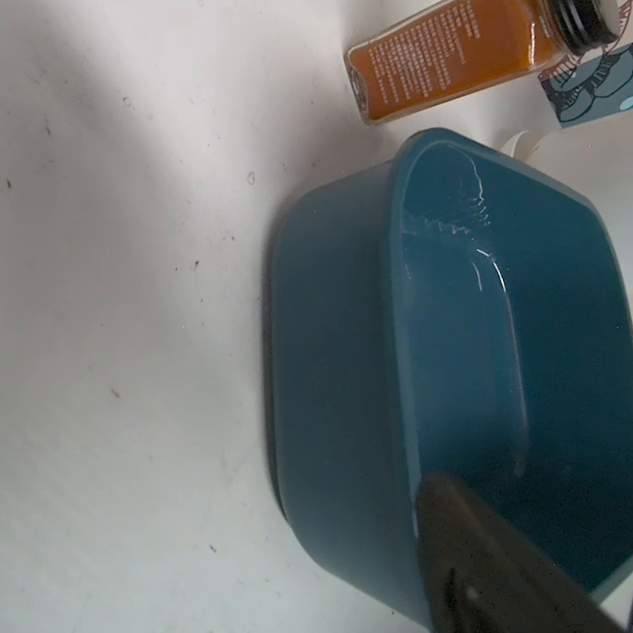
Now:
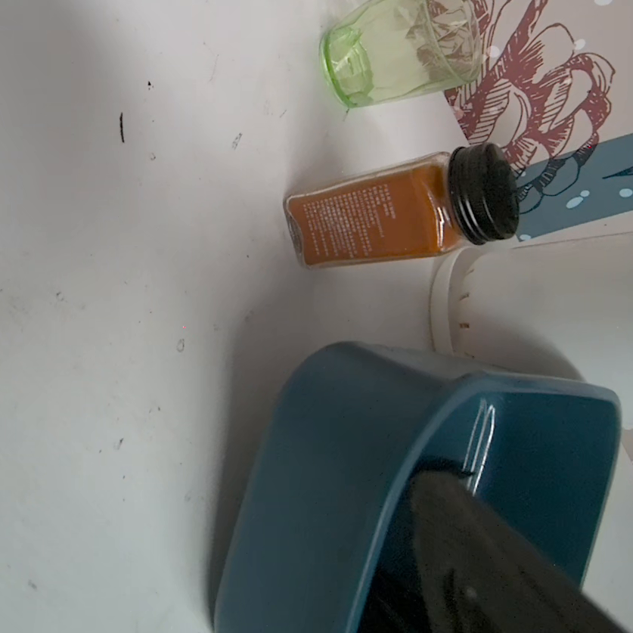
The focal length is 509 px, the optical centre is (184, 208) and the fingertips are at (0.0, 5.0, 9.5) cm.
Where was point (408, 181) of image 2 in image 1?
out of view
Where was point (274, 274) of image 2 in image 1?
[339, 125]
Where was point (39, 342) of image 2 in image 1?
[108, 145]
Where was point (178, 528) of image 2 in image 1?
[255, 365]
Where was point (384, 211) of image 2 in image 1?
[466, 32]
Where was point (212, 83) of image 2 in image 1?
out of view
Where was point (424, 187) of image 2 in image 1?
out of view
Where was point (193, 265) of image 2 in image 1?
[258, 99]
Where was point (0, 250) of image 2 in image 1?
[63, 40]
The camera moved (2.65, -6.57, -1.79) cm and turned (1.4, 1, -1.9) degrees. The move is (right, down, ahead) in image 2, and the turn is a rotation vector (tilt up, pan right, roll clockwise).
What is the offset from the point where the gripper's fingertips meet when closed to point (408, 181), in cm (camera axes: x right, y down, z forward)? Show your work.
Match in image 1: out of view, so can't triangulate
Depth: about 24.2 cm
Right of the camera = (x - centre x) * depth / focal length = (408 - 184) * 24.2 / 509 = 10.6 cm
Down from the camera = (y - centre y) * depth / focal length = (181 - 208) * 24.2 / 509 = -1.3 cm
Offset = (right, down, depth) - fingertips = (10.6, -1.3, 24.2) - (0.0, 5.0, 9.5) = (10.6, -6.3, 14.7) cm
Would the fingertips close on that exact spot? no
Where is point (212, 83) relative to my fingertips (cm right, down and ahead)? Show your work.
Match in image 1: out of view, so can't triangulate
Depth: about 28.0 cm
Right of the camera: about 1.5 cm
Down from the camera: about -6.4 cm
Offset = (right, down, depth) - fingertips = (1.5, -6.4, 28.0) - (0.0, 5.0, 9.5) = (1.5, -11.4, 18.5) cm
Would the fingertips close on that exact spot? no
